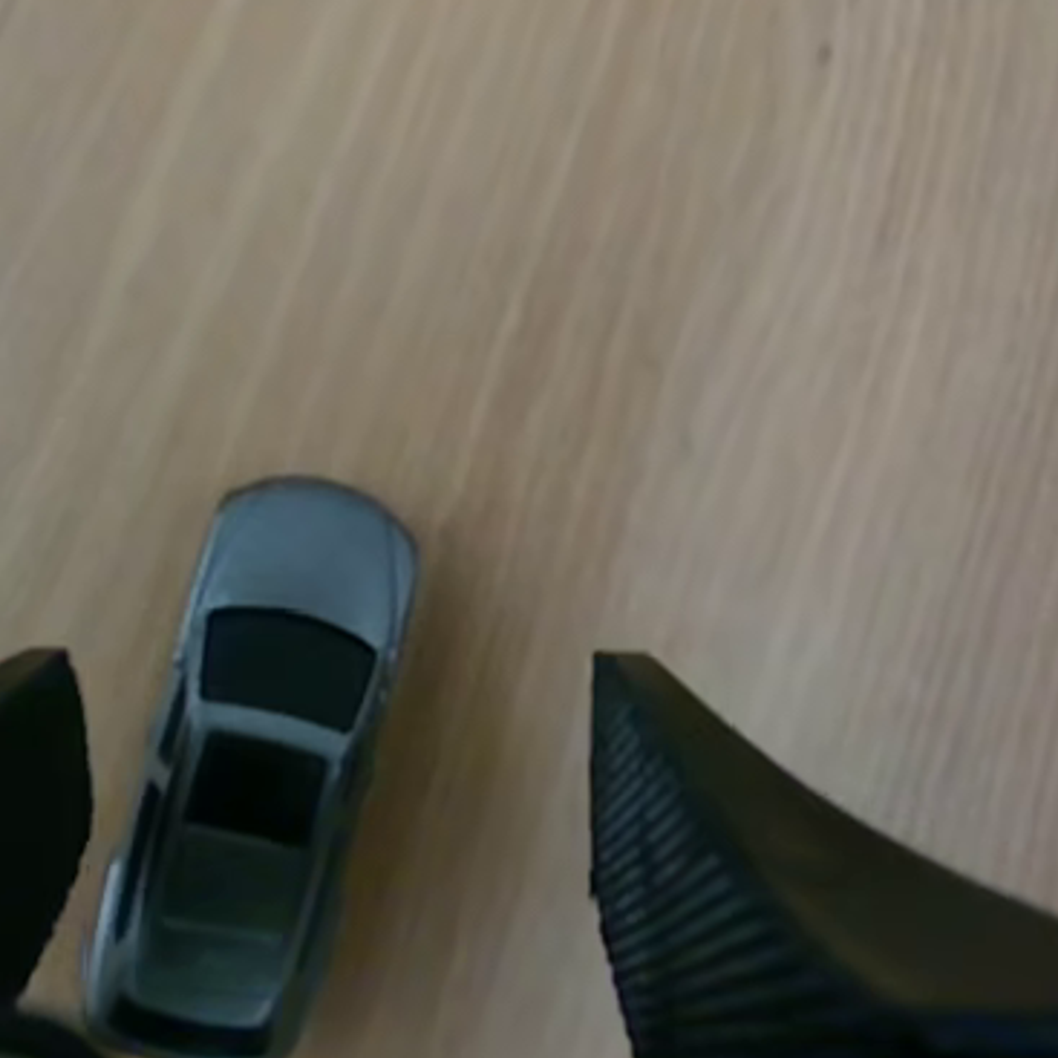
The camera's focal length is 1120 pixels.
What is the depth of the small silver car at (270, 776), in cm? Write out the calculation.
Physical span: about 2.4 cm
Edges: (153, 747), (363, 799)
Span in the image = sqrt((363 - 153)^2 + (799 - 747)^2) = 216 px
Depth = focal length * physical span / span in the image = 1120 * 2.4 / 216 = 12.4 cm
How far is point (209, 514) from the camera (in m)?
0.15
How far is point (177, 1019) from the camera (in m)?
0.12
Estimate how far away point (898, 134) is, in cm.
17.0
